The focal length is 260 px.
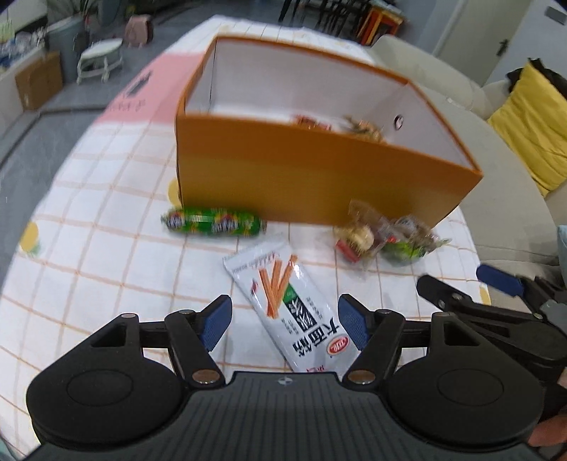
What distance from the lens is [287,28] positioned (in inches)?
28.02

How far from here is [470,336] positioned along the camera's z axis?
0.070m

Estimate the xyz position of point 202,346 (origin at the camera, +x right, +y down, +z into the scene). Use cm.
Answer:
(-2.6, 3.4, 7.5)

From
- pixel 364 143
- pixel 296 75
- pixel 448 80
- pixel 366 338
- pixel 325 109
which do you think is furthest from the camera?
pixel 448 80

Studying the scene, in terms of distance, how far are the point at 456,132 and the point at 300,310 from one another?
663 mm

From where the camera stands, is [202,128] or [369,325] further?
[202,128]

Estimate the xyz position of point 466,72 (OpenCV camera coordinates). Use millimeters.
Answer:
(1848, -1663, 1804)

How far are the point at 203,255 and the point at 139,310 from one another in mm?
75

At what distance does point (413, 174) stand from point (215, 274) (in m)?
0.193

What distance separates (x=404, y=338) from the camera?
88 mm

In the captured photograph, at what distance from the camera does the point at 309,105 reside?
0.365 meters

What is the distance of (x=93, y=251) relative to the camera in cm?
19.6

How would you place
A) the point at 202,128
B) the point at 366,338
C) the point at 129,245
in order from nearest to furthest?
the point at 366,338 < the point at 202,128 < the point at 129,245

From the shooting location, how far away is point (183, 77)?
1.249 feet

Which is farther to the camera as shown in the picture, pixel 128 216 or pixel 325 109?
pixel 325 109

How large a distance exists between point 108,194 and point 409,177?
294 mm

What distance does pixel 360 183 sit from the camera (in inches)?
8.54

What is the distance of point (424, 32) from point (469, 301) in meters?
2.640

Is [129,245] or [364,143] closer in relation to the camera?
[364,143]

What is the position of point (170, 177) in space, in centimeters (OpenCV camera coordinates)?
(-12.2, -6.4, 26.1)

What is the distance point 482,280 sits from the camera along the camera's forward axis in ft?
0.637

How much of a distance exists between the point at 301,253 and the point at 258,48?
26.6 centimetres

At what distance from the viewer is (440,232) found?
315mm
